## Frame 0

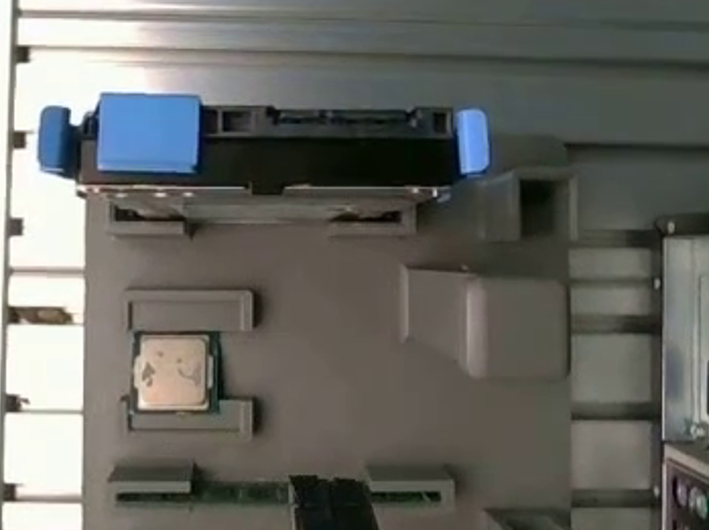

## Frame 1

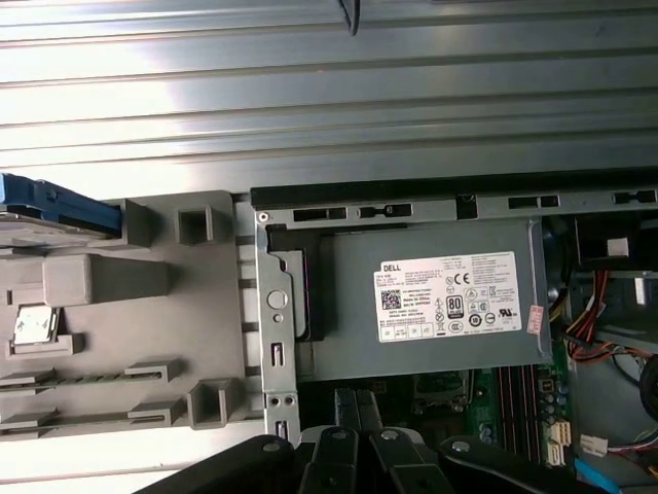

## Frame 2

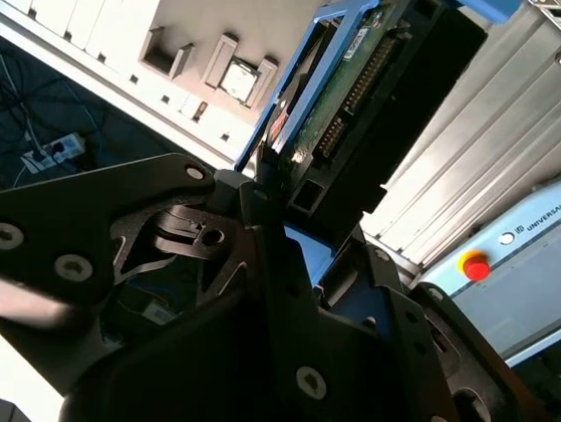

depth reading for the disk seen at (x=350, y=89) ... 12.0 cm
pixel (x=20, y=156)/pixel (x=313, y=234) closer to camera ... pixel (x=313, y=234)
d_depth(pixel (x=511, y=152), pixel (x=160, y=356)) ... 40.6 cm
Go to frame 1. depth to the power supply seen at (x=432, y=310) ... 21.7 cm
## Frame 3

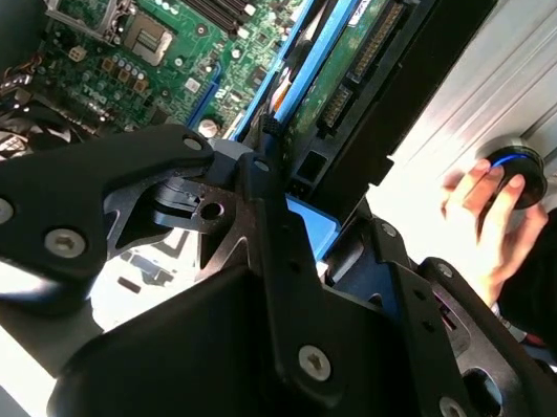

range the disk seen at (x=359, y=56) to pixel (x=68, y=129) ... 35.7 cm
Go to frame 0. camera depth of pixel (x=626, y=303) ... 38.6 cm
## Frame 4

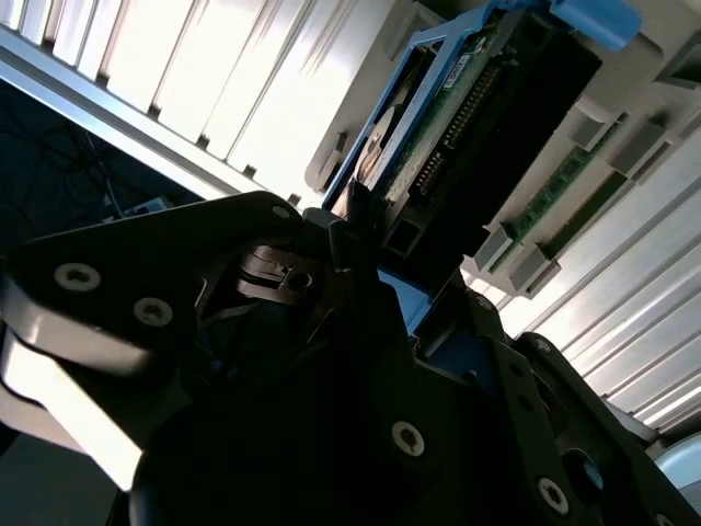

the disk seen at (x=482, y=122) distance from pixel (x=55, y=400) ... 10.8 cm
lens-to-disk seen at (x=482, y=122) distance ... 10.9 cm
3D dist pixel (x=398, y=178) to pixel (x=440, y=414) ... 7.5 cm
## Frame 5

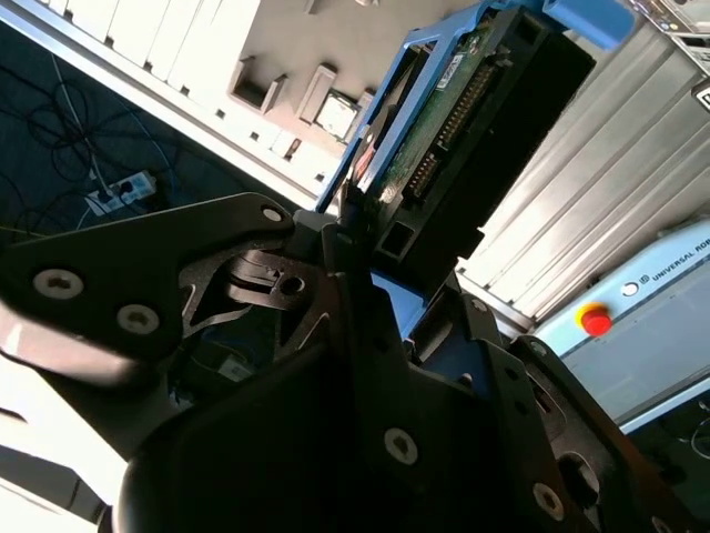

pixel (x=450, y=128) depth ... 11.9 cm
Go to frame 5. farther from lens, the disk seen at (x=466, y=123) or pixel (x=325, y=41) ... pixel (x=325, y=41)
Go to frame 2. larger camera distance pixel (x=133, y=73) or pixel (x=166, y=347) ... pixel (x=133, y=73)
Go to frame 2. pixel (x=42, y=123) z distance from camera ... 126.6 cm
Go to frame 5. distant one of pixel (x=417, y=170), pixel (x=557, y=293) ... pixel (x=557, y=293)
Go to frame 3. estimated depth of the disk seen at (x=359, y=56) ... 11.6 cm
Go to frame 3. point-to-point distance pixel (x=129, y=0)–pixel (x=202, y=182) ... 34.1 cm
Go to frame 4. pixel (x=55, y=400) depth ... 7.0 cm
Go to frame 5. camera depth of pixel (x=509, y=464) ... 7.5 cm
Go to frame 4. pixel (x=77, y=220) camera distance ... 126.3 cm
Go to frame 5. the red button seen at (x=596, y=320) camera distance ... 48.1 cm
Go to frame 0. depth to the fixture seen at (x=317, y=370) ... 36.1 cm
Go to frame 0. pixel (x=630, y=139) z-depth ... 38.4 cm
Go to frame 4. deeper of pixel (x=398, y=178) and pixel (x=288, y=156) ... pixel (x=288, y=156)
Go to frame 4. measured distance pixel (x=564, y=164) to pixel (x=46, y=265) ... 31.3 cm
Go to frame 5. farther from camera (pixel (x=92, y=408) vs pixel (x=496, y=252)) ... pixel (x=496, y=252)
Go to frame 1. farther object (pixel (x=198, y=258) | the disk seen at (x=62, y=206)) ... pixel (x=198, y=258)
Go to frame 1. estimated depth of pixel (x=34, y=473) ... 35.9 cm
